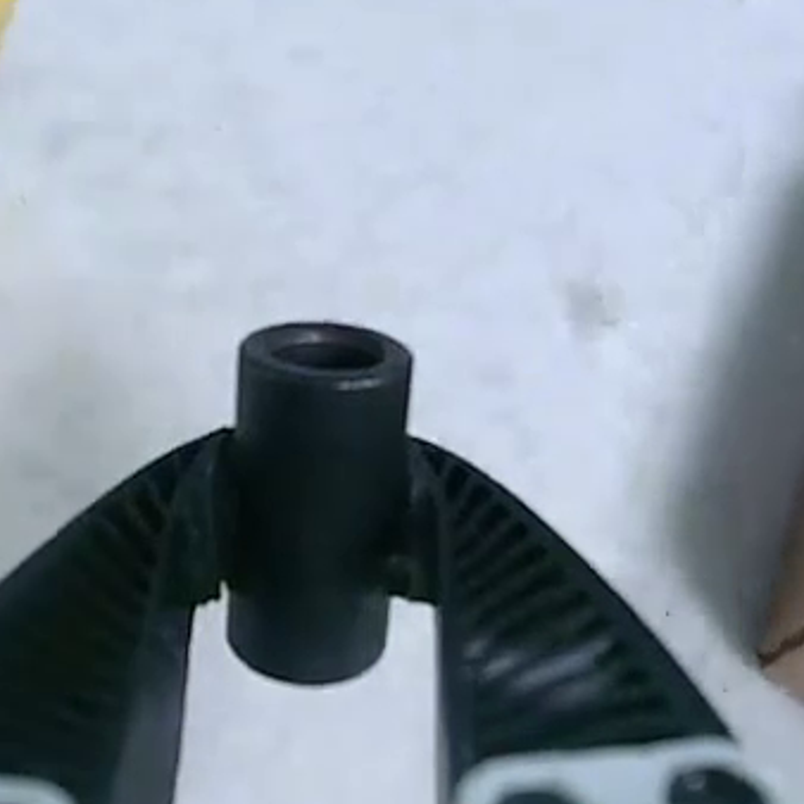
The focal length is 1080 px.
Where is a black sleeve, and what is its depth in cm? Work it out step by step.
Location: (324, 396)
Opposite edges: (313, 684), (323, 323)
Apparent span = √((323 − 313)² + (684 − 323)²) = 361 px
Actual span ≈ 4.1 cm
Depth = focal length × actual span / apparent span = 1080 × 4.1 / 361 = 12.3 cm
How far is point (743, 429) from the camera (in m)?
0.224
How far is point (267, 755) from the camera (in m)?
0.171
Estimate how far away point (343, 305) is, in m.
0.226
